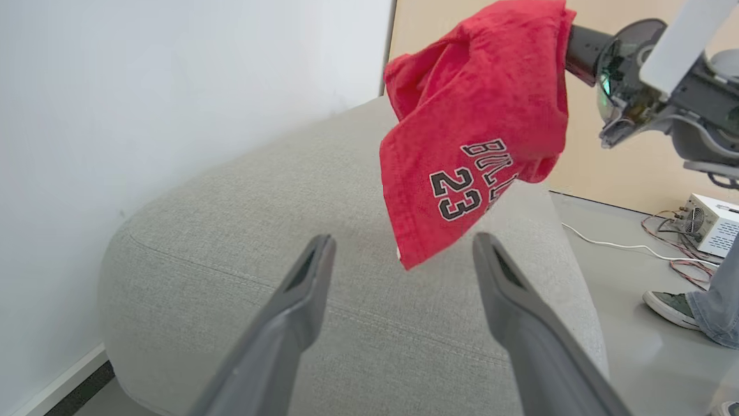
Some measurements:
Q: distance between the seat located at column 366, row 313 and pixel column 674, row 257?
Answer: 55.0 inches
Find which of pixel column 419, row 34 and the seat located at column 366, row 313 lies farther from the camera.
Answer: pixel column 419, row 34
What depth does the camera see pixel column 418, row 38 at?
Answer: 54.0 inches
